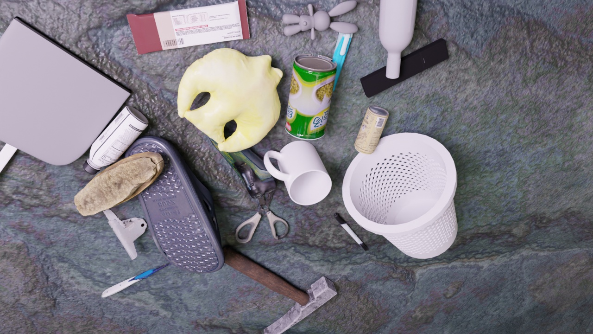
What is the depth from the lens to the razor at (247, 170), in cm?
71.1
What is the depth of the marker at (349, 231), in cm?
91.5
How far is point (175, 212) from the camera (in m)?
0.685
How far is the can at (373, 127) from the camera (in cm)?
75.0
